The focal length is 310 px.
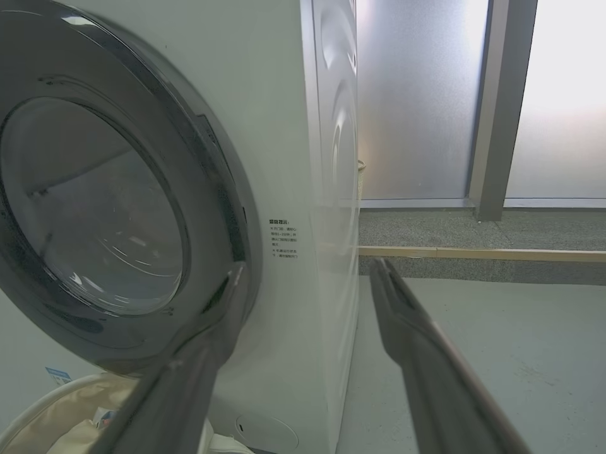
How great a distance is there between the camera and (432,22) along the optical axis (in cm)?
101.6

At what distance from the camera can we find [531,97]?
40.65 inches

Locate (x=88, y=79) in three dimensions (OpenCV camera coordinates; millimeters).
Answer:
(-206, -141, 291)

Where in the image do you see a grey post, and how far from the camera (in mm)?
(497,106), 990 mm

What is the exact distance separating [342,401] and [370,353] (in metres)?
0.184

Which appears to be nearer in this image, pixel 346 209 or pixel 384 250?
pixel 346 209

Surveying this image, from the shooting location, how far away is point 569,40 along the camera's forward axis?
0.939 m

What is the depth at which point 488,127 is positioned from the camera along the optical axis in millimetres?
1039

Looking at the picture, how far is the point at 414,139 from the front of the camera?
1.191 metres

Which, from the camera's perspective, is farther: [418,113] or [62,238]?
[418,113]

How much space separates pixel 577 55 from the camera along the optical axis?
0.951 meters

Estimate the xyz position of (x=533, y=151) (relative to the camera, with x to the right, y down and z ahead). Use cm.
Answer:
(84.7, -28.0, 110.4)

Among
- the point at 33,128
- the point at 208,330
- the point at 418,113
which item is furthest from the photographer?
the point at 418,113

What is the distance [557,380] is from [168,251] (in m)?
0.817

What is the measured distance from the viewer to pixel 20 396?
71.6 cm

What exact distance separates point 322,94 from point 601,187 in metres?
1.350

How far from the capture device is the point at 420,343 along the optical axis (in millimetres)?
70

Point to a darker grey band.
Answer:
[580, 273]

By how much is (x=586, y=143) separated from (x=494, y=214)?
402 millimetres
